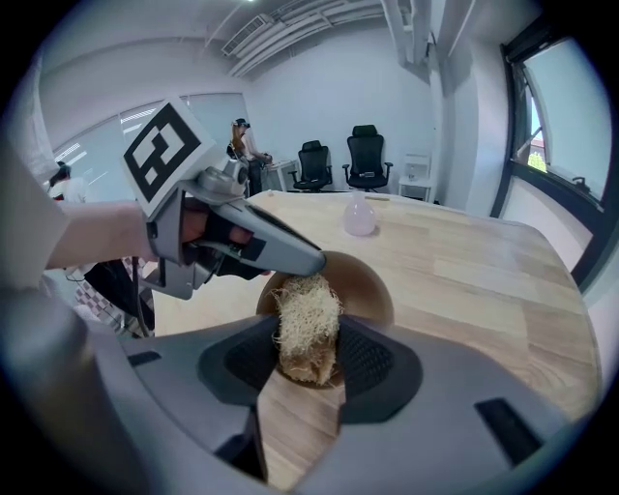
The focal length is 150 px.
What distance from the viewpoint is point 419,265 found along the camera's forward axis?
0.222 metres

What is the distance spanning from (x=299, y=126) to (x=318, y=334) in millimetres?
2955

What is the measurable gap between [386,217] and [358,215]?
12.1 cm

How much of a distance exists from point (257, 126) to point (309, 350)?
12.013 ft

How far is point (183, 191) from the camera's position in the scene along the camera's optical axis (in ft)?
0.221

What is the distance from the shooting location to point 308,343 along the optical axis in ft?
0.252

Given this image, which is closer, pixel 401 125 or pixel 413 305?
pixel 413 305

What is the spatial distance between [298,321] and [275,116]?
3306 millimetres

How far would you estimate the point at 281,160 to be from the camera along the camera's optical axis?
2.595 meters

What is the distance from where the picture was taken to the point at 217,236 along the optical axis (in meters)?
0.098

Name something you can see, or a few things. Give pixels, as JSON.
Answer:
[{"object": "bowl", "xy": [367, 279]}]

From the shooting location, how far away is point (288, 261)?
113 millimetres

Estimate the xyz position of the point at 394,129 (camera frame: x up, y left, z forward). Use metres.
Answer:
(1.588, -1.161, 1.524)

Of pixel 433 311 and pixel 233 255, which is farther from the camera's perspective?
pixel 433 311

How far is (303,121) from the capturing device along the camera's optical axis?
80.74 inches

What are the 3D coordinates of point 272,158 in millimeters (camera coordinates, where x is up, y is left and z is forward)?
(1700, 744, 2579)

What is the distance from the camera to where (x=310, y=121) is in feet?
6.558

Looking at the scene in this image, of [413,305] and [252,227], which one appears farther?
[413,305]
